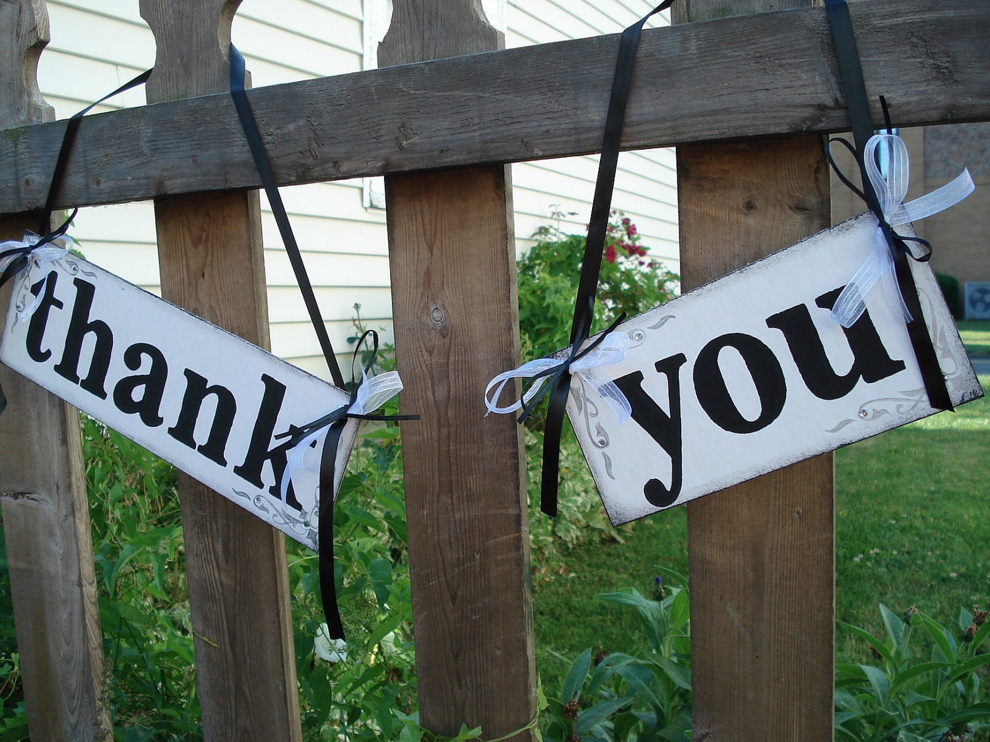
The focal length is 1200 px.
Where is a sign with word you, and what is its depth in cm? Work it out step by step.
Location: (758, 377)
Edge pixels: (582, 448), (942, 300)
Size in pixels = sqrt((942 - 582)^2 + (448 - 300)^2) = 389 px
True size ≈ 26.2 cm
Distance from the camera = focal length * true size / size in pixels = 1200 * 26.2 / 389 = 80.8 cm
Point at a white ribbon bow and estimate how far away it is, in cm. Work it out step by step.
Location: (893, 217)
Edge pixels: (849, 326), (907, 150)
Size in pixels = sqrt((907 - 849)^2 + (326 - 150)^2) = 185 px
True size ≈ 12.1 cm
Distance from the camera = focal length * true size / size in pixels = 1200 * 12.1 / 185 = 78.5 cm
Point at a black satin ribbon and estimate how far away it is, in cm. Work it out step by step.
Location: (278, 208)
Edge pixels: (231, 45), (338, 386)
Size in pixels = sqrt((338 - 231)^2 + (386 - 45)^2) = 357 px
True size ≈ 27.5 cm
Distance from the camera = focal length * true size / size in pixels = 1200 * 27.5 / 357 = 92.4 cm
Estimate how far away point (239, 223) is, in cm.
97.8
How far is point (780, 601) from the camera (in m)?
0.864
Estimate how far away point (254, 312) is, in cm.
98.7
